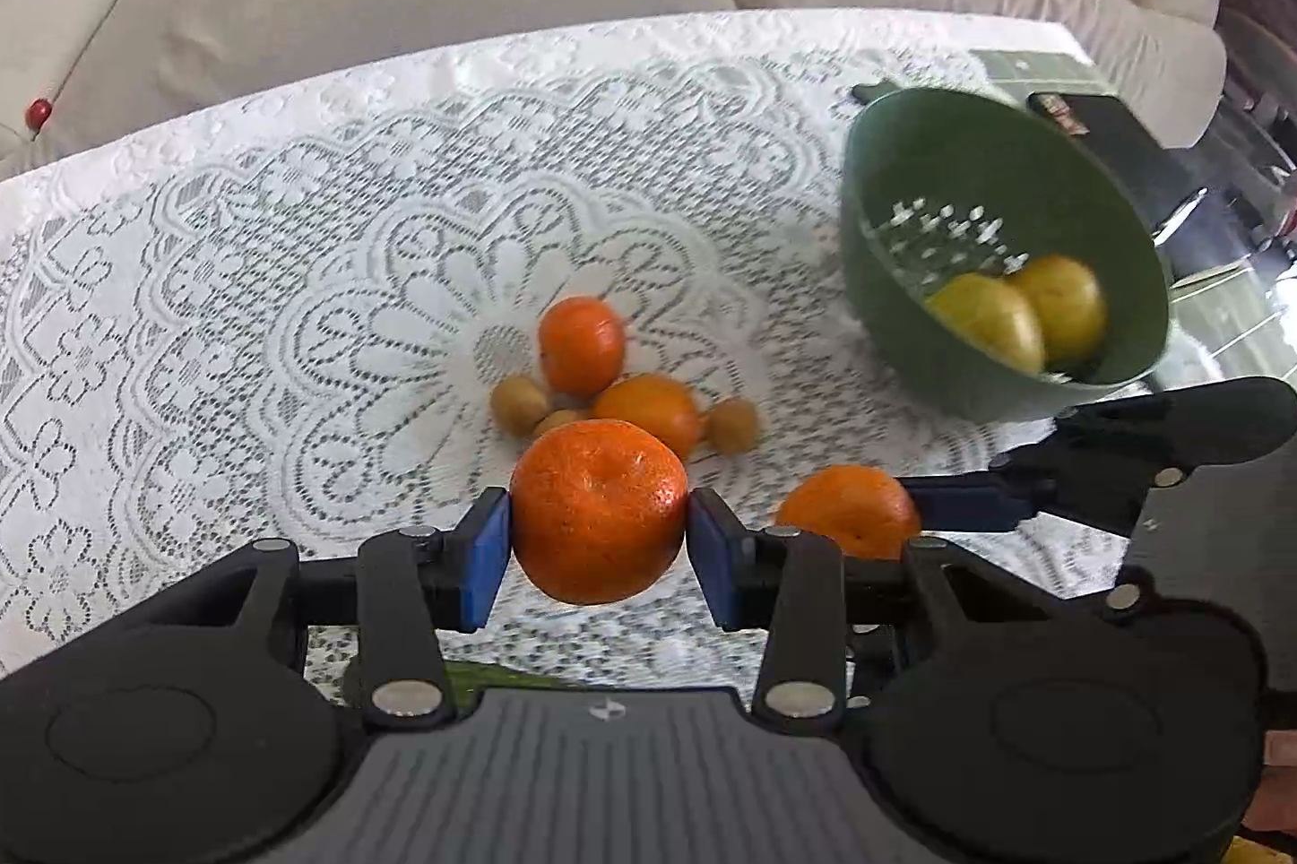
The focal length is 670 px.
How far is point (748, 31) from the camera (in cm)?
49.0
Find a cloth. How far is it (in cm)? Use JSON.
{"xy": [246, 318], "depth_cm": 33.5}
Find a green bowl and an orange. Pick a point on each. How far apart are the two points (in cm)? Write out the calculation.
Green bowl: pixel (953, 181), depth ≈ 36.2 cm
Orange: pixel (600, 492), depth ≈ 14.2 cm
Gap in the image plane ≈ 25.2 cm
Depth gap = 36.2 − 14.2 = 22.0 cm
Straight-line distance = √(gap in the image plane² + depth gap²) = √(25.2² + 22.0²) = 33.5 cm
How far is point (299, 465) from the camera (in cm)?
28.8
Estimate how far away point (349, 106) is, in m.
0.431
